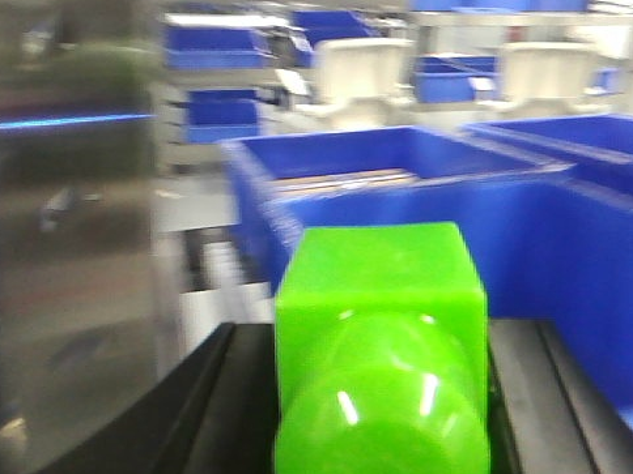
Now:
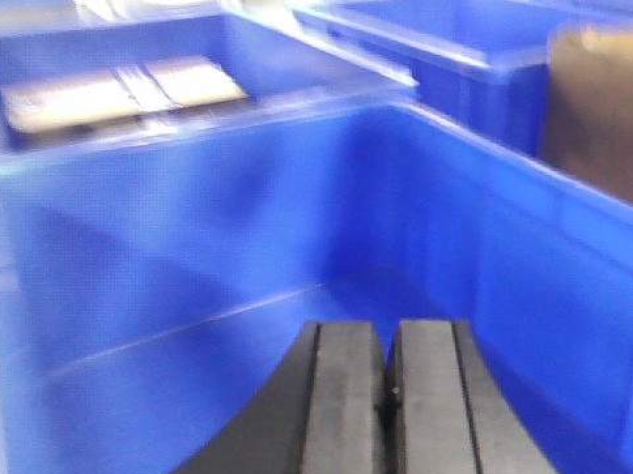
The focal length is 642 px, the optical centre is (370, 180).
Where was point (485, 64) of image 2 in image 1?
[628, 161]
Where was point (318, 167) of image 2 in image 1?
[488, 225]
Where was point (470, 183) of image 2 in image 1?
[613, 237]
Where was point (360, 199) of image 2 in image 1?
[519, 256]
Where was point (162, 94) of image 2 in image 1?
[354, 184]
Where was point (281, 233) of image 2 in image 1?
hidden
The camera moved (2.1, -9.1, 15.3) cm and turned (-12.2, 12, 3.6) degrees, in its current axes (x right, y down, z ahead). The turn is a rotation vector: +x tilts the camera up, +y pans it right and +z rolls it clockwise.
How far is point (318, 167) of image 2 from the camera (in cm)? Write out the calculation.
Match in image 1: (488, 225)
Lens distortion: small
Without the rotation = (488, 225) rotated by (12.2, -12, -3.6) degrees = (350, 84)
Parallax in y = 84 - 167 = -83 px
Pixels from centre = 84 - 180 = -96 px
Depth = (focal length · move down - pixels from centre · move ahead) / parallax = (642 · (-9.1) - (-96) · 15.3) / (-83) = (-5842.2 - (-1468.8)) / (-83) = -4373.4 / (-83) = 52.7 cm
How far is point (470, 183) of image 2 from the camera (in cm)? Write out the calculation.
Match in image 1: (613, 237)
Lens distortion: small
Without the rotation = (613, 237) rotated by (12.2, -12, -3.6) degrees = (468, 89)
Parallax in y = 89 - 183 = -94 px
Pixels from centre = 89 - 180 = -91 px
Depth = (focal length · move down - pixels from centre · move ahead) / parallax = (642 · (-9.1) - (-91) · 15.3) / (-94) = (-5842.2 - (-1392.3)) / (-94) = -4449.9 / (-94) = 47.3 cm
